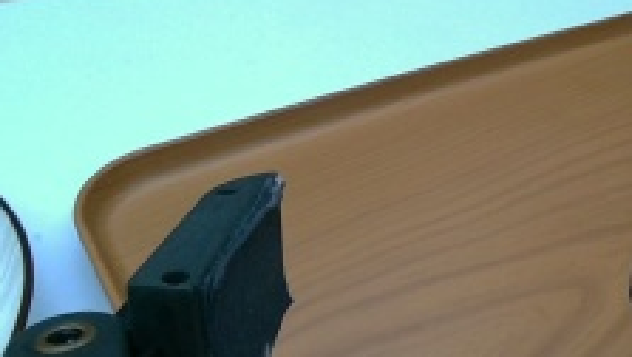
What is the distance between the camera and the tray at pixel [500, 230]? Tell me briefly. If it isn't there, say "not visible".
Its depth is about 22.3 centimetres.
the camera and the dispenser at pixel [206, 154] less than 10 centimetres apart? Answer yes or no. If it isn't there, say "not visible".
not visible
